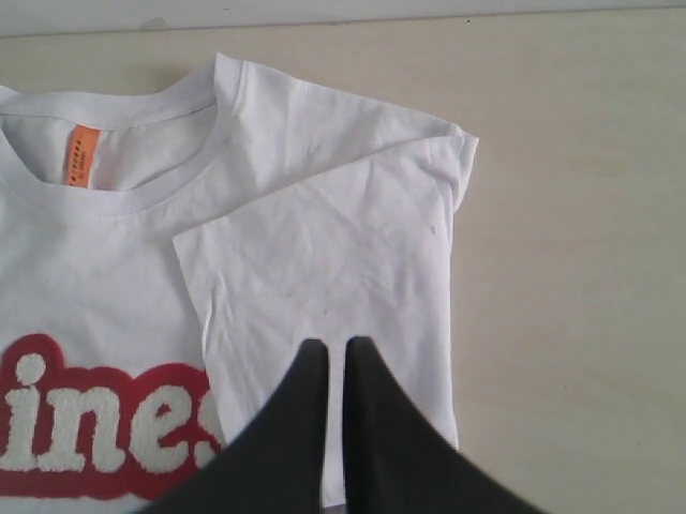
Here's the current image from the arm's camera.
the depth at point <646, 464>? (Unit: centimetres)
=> 26.0cm
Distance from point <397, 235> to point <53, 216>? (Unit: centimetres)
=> 21.3cm
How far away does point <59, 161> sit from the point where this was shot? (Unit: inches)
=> 13.5in
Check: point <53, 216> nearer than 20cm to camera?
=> No
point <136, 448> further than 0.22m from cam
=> Yes
